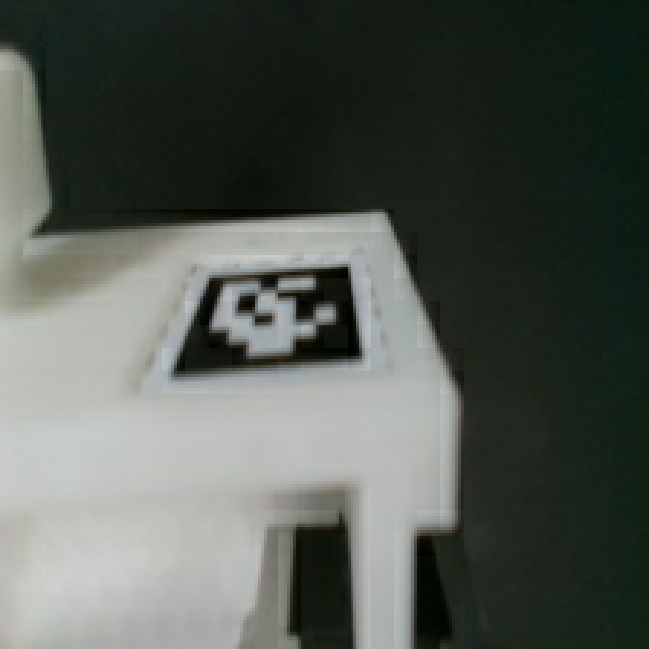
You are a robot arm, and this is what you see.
### I need the actual distance from the spot at pixel column 604, row 123 to the spot at pixel column 491, row 352, not the on-screen one.
(A) 48 mm
(B) 23 mm
A

### How far is the spot at pixel column 441, row 273 away from the spot at pixel column 117, row 42?
(A) 63 mm
(B) 96 mm
(C) 145 mm
B

### From the viewpoint of this shot, is the spot at pixel column 117, row 42 under 70 mm away?
(A) Yes
(B) No
B

### What depth would a depth sensor at the camera report for the spot at pixel column 140, row 195?
(A) 127 mm
(B) 74 mm
(C) 44 mm
A

### Has the spot at pixel column 589, row 47 got more than 200 mm of space between it and the camera?
(A) No
(B) Yes
A

### From the spot at pixel column 589, row 47, how far is the spot at pixel column 395, row 126?
(A) 21 mm
(B) 54 mm
(C) 13 mm
(D) 33 mm
B

### Distance of the spot at pixel column 604, row 123 from camera < 58 mm?
(A) Yes
(B) No
B

### What's the distance from my viewpoint to the spot at pixel column 491, row 352?
(A) 299 mm
(B) 143 mm
B

